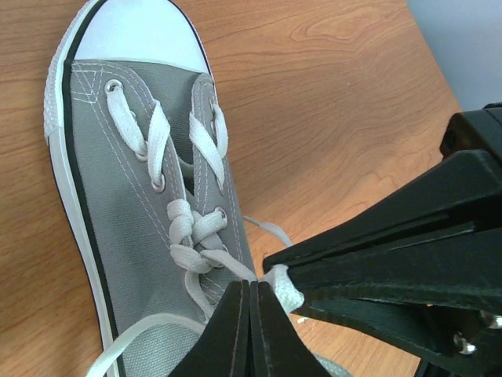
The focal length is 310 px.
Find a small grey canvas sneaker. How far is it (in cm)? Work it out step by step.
Pixel: (135, 126)
Edges: (62, 199), (229, 169)
Size in pixels = √((229 − 62)² + (199 − 169)²) = 170 px
Real size ≈ 8.0 cm
Distance = focal length × real size / size in pixels = 310 × 8.0 / 170 = 14.6 cm
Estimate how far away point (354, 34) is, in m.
0.370
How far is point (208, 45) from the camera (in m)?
0.236
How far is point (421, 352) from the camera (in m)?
0.104
